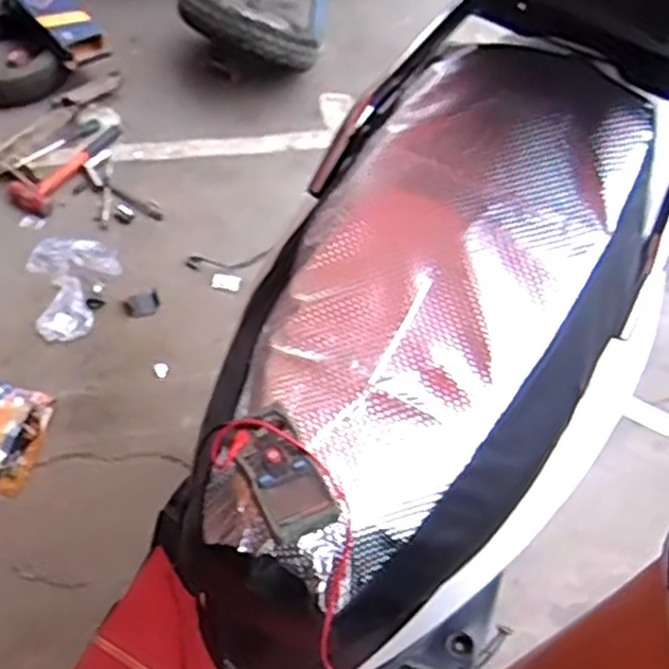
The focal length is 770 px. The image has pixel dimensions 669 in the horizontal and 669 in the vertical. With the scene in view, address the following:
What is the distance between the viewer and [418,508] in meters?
0.652

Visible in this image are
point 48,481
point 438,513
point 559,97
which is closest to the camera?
point 438,513

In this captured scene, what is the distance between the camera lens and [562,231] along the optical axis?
30.19 inches

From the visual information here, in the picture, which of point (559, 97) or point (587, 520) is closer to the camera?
point (559, 97)

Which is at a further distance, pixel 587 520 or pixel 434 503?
pixel 587 520

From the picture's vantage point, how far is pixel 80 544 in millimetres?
1352

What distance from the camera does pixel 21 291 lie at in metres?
1.635

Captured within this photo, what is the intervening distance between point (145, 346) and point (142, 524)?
1.312 ft

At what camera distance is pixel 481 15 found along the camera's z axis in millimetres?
929

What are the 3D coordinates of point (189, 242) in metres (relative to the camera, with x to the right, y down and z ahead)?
(-0.331, -0.196, 1.783)

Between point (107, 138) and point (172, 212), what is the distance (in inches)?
10.55

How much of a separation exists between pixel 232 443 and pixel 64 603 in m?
0.861

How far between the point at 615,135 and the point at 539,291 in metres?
0.190

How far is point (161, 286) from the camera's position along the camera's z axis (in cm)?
171.3

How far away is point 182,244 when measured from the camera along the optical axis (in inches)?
70.06

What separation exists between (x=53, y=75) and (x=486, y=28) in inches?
53.51

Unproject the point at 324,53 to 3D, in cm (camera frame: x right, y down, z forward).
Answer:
(-3.4, -69.4, 213.2)

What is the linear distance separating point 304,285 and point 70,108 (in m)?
1.396

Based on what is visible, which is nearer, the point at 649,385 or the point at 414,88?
the point at 414,88

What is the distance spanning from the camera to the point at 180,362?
1.628 m

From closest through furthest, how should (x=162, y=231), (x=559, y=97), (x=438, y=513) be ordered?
(x=438, y=513) → (x=559, y=97) → (x=162, y=231)

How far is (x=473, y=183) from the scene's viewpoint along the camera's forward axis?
805 millimetres

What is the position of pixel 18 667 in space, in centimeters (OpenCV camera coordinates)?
(-53.7, 56.2, 120.2)
